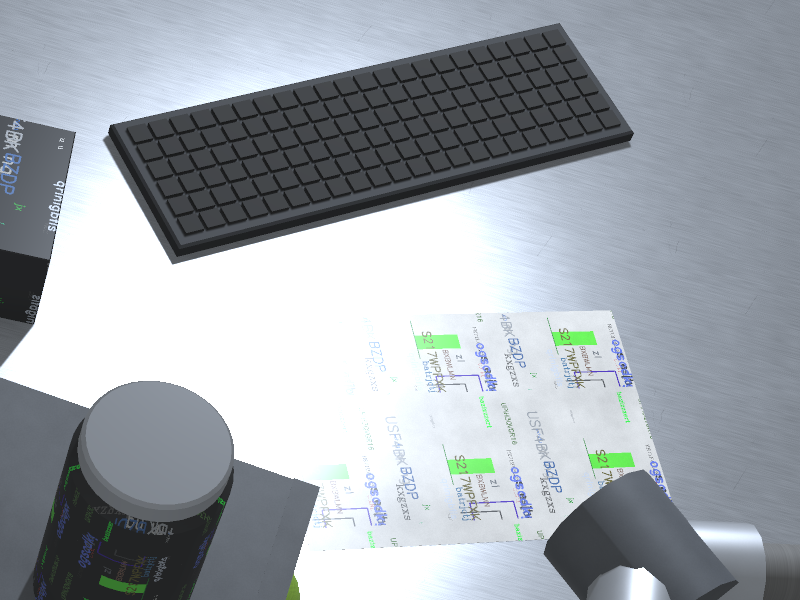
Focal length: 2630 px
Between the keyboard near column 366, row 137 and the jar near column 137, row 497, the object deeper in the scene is the keyboard.
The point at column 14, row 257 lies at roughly 1.9 m from the camera.
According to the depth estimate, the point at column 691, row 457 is 2.1 m from the camera.
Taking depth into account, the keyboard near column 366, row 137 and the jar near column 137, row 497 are 0.9 m apart.
